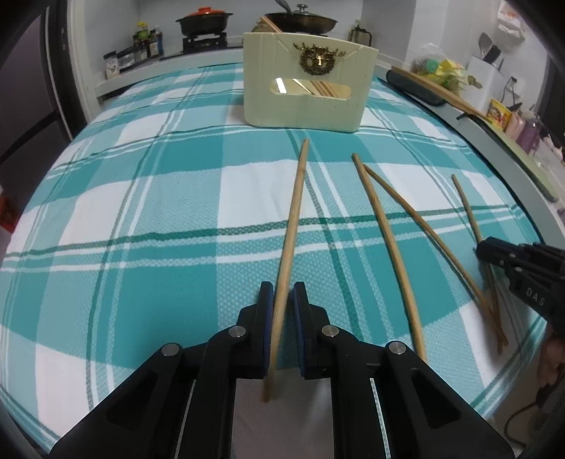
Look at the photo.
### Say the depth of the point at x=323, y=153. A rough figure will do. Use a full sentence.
The point at x=323, y=153 appears at a camera distance of 22 centimetres.

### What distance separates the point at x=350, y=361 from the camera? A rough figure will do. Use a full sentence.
As far as I can tell, the point at x=350, y=361 is 6 centimetres from the camera.

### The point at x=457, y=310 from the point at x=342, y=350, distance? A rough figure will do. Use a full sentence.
The distance of the point at x=457, y=310 from the point at x=342, y=350 is about 13 centimetres.

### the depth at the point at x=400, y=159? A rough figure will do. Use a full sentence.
From the lens, the point at x=400, y=159 is about 23 centimetres away.

